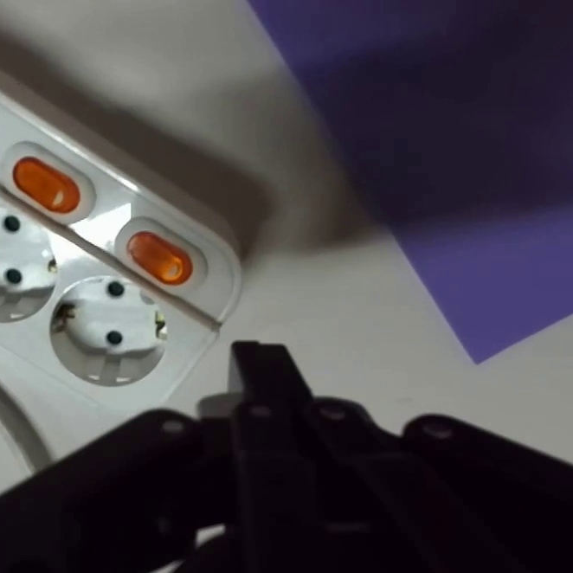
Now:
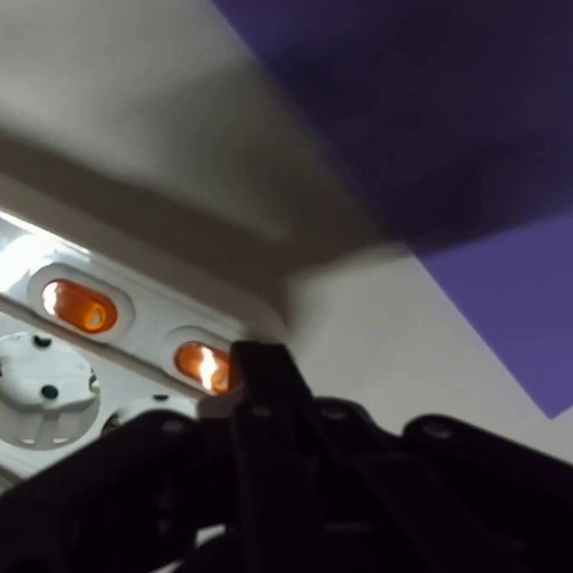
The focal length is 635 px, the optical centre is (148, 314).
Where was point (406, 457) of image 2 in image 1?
on the gripper
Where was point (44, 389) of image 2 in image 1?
[9, 273]
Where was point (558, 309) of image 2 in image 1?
[491, 256]
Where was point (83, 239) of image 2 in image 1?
[56, 125]
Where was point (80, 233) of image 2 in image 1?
[55, 121]
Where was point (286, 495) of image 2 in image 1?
on the gripper
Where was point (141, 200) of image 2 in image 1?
[117, 107]
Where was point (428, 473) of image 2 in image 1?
on the gripper
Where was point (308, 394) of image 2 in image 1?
on the gripper
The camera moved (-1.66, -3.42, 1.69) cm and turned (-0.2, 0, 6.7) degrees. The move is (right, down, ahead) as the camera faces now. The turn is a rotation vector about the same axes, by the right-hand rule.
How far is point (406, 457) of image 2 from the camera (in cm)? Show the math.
In image 1: it moves with the camera, so can't triangulate
Estimated depth ≈ 10.5 cm
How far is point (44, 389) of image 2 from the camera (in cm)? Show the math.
In image 1: (9, 273)
Lens distortion: small
Corrected for the turn = (9, 273) rotated by (0.2, 0, -6.7) degrees = (5, 287)
Parallax in y = 287 - 389 = -102 px
Pixels from centre = 287 - 314 = -27 px
Depth = (focal length · move down - pixels from centre · move ahead) / parallax = (635 · (-3.42) - (-27) · 1.69) / (-102) = (-2171.7 - (-45.63)) / (-102) = -2126.07 / (-102) = 20.8 cm
